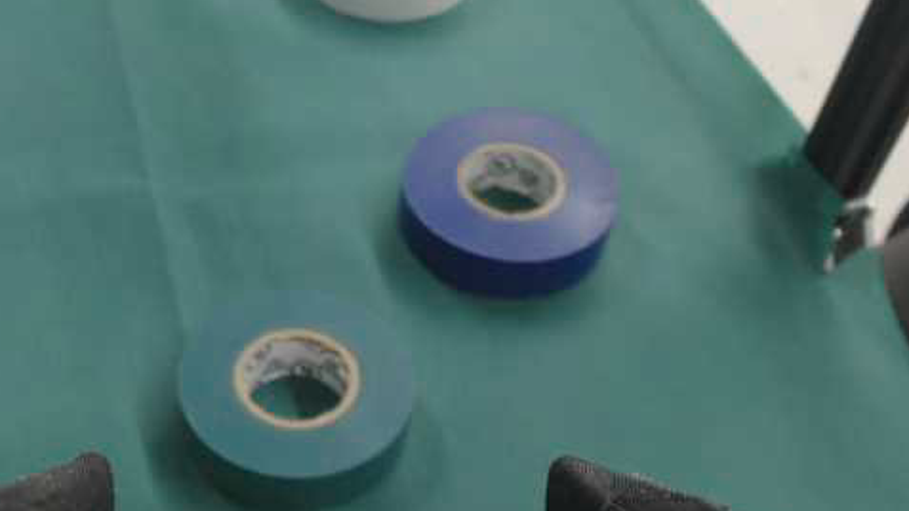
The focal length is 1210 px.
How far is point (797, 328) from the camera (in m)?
0.407
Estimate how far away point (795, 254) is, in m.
0.425
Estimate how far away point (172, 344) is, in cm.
39.2
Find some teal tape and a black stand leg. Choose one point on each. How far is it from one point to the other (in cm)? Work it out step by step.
Teal tape: at (298, 401), depth: about 38.0 cm
Black stand leg: at (869, 82), depth: about 37.7 cm
Difference in the image plane: about 20.4 cm
Depth difference = 38.0 - 37.7 = 0.3 cm
Total distance = sqrt(difference in the image plane^2 + depth difference^2) = sqrt(20.4^2 + 0.3^2) = 20.4 cm
